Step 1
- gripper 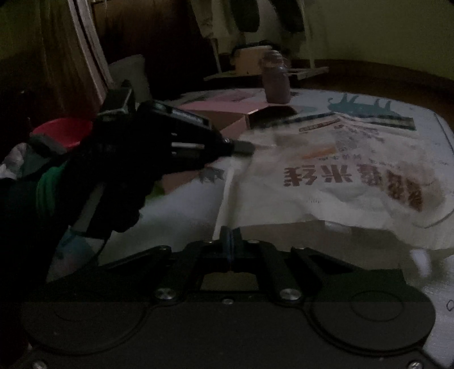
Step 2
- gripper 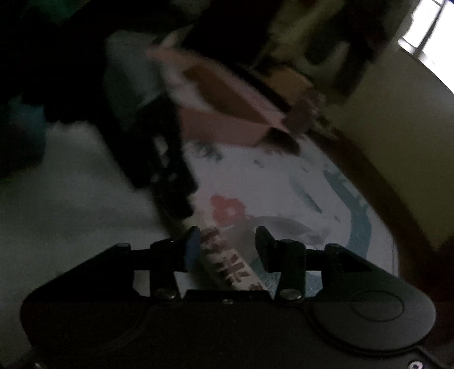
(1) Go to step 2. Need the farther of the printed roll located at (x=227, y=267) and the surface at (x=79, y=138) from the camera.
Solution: It would be the surface at (x=79, y=138).
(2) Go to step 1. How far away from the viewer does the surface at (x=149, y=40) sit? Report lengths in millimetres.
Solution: 1257 mm from the camera.
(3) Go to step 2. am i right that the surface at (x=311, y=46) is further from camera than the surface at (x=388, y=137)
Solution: No
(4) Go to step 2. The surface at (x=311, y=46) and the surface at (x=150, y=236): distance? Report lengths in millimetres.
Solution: Looks like 1161 mm.
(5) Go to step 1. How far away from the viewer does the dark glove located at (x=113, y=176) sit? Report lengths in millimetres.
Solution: I'd say 176 mm.
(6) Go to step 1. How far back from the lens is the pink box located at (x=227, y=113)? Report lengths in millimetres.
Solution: Around 482 mm.
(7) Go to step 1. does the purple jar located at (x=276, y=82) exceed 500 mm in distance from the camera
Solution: Yes
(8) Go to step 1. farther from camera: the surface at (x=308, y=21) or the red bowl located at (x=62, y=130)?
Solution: the surface at (x=308, y=21)
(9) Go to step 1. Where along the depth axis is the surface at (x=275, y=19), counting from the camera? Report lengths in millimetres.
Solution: I'd say 1062 mm.
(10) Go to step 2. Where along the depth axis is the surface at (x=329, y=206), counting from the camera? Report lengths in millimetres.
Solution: 463 mm, roughly.
